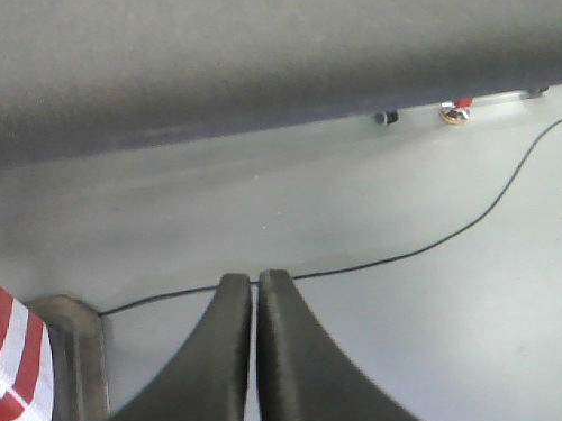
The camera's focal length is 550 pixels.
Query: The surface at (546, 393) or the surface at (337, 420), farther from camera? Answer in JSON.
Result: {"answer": "surface at (546, 393)"}
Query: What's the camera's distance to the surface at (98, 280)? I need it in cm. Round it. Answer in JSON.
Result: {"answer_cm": 121}
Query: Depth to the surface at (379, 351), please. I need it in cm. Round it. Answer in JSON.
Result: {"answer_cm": 115}
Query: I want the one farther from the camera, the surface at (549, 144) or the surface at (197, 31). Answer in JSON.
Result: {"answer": "surface at (549, 144)"}
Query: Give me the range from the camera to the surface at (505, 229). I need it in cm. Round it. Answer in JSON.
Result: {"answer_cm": 135}
